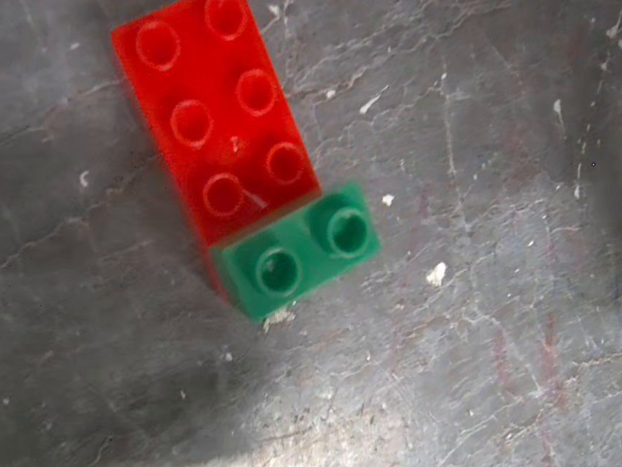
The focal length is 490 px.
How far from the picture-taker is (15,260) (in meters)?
0.11

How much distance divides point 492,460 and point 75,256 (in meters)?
0.14

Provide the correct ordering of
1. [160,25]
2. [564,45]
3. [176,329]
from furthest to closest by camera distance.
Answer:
[564,45] > [176,329] > [160,25]

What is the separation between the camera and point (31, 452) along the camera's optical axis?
0.11 m

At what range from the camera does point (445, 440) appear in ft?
0.52

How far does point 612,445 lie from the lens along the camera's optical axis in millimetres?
184

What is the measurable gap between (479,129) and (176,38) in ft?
0.32

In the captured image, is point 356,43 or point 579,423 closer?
point 356,43

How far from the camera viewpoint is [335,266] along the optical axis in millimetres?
101

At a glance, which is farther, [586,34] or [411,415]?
[586,34]

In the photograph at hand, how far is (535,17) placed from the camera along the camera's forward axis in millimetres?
169

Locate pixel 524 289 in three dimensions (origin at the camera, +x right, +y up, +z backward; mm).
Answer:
(68, -18, -169)

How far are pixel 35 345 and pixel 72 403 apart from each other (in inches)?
0.67

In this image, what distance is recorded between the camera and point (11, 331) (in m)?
0.11

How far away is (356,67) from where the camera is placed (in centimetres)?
14.7

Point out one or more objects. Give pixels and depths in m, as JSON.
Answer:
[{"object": "red brick", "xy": [215, 104], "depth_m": 0.112}, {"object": "dark-green brick", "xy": [297, 249], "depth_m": 0.098}]

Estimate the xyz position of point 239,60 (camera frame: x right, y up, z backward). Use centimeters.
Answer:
(-1.7, 3.6, -11.4)

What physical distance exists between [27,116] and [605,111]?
7.02 inches
